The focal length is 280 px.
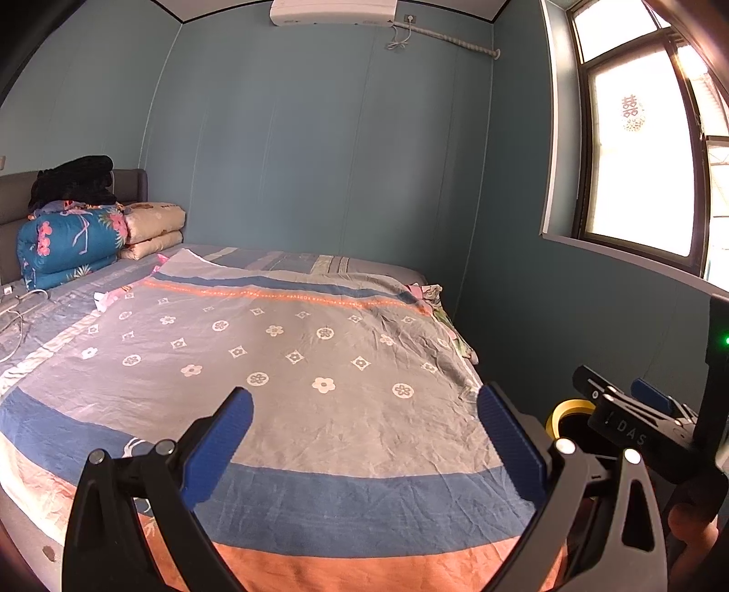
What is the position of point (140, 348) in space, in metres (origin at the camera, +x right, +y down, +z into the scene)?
(-0.531, 0.091, 0.501)

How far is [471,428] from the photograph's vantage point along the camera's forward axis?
443 mm

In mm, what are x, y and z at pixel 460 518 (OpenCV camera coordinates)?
(124, 271, 273)

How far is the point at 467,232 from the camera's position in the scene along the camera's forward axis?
1740 mm

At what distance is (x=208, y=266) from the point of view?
1022 mm

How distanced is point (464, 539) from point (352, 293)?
822 mm

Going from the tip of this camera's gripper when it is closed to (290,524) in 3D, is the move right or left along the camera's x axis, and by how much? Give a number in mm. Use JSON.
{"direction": "left", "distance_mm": 85}

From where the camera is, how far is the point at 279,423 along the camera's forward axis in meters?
0.418

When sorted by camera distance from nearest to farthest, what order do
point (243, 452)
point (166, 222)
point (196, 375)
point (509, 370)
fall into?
point (243, 452) → point (196, 375) → point (509, 370) → point (166, 222)

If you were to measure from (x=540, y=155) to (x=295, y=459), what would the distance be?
138.2 centimetres

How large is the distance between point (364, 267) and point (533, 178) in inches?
41.36

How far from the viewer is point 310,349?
639mm

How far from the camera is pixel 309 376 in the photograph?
55.5 centimetres

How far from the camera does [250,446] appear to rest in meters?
0.357

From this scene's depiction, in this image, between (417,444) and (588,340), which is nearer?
(417,444)

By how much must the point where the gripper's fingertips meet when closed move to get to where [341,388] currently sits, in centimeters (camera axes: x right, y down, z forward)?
(-4.4, 12.0, 40.1)

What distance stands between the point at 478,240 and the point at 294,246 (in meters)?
1.210

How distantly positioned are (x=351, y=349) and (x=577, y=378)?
0.535 m

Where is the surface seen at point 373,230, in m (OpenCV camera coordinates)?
(0.057, -0.511, 1.768)

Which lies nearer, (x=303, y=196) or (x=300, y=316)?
(x=300, y=316)

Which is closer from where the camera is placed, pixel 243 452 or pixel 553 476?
pixel 553 476

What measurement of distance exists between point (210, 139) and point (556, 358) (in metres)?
2.395

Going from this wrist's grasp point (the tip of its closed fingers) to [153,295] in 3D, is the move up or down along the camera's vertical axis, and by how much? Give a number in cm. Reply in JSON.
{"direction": "up", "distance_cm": 8.1}

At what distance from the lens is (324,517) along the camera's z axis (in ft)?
0.870

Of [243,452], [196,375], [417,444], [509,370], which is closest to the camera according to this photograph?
[243,452]

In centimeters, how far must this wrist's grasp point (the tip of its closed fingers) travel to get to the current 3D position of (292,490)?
27.1

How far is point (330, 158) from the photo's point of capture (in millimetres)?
1611
